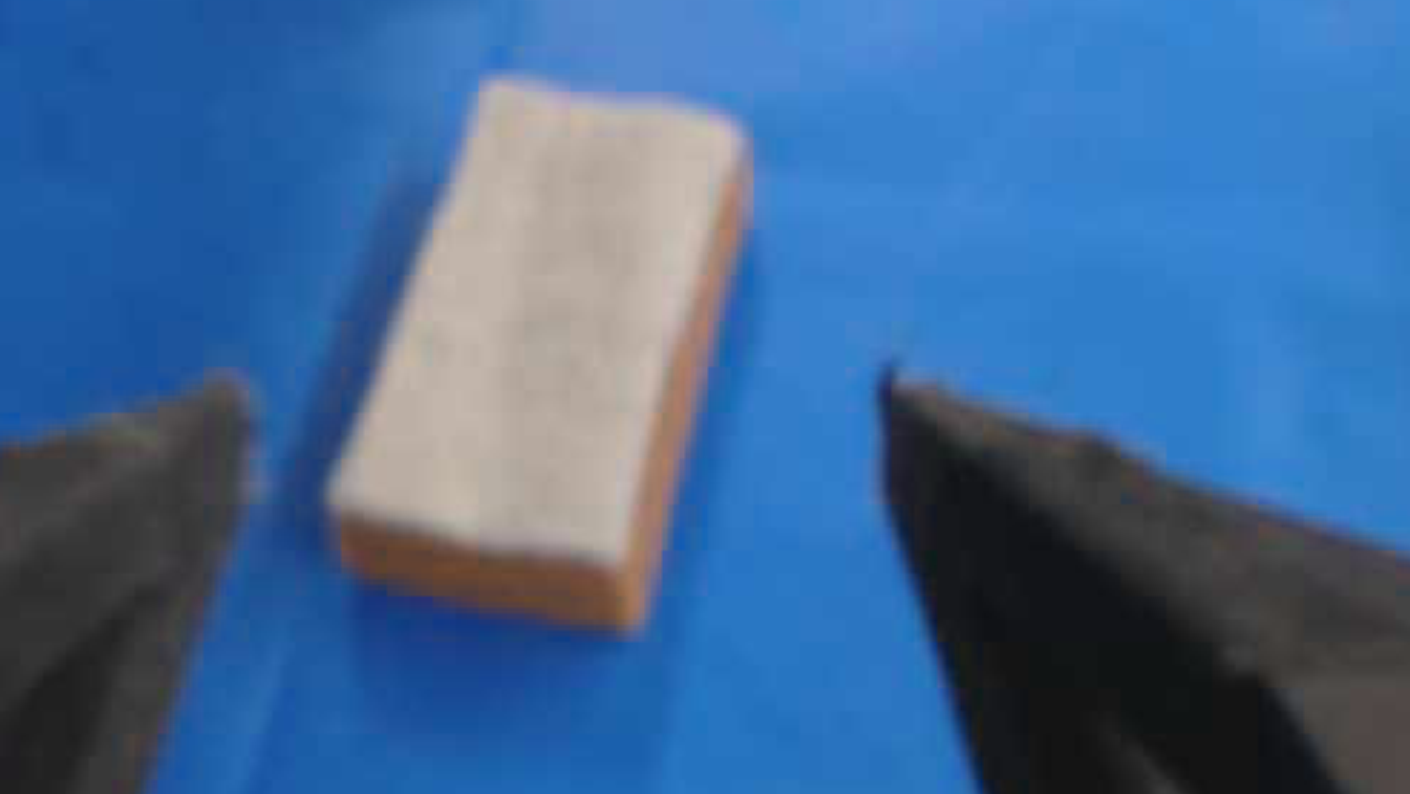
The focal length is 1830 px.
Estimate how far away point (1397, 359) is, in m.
0.353
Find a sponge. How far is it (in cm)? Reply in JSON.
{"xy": [548, 354], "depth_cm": 33.7}
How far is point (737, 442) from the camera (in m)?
0.360
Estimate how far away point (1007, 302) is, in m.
0.372
